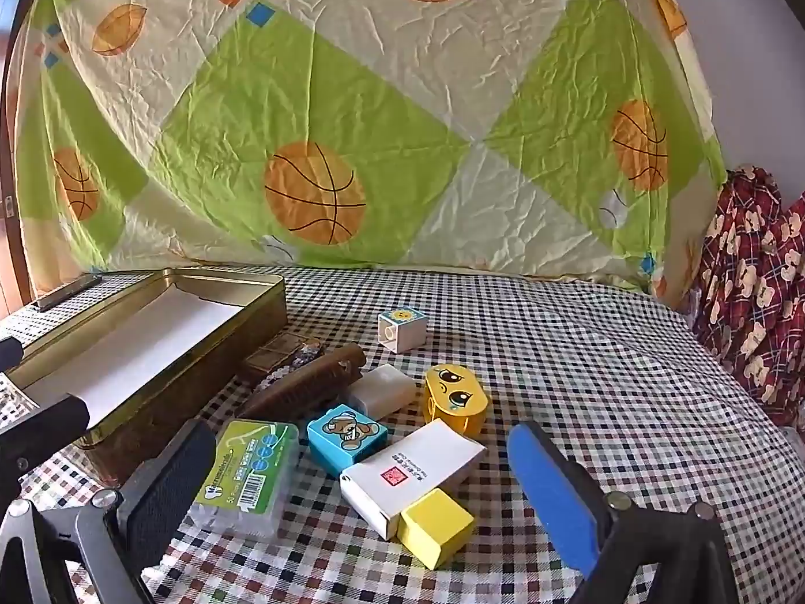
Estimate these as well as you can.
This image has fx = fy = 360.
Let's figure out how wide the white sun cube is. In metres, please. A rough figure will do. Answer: 0.05 m.
